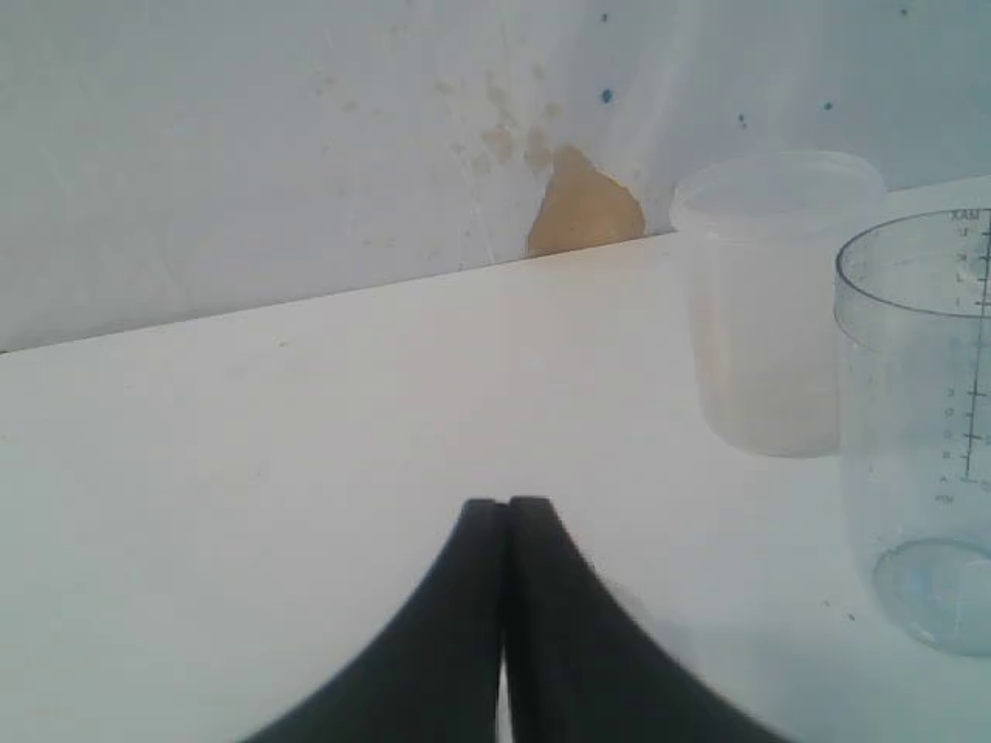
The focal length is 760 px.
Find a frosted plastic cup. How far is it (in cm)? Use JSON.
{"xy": [765, 220], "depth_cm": 34.6}
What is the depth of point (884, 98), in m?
0.633
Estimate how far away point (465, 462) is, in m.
0.454
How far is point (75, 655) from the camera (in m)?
0.375
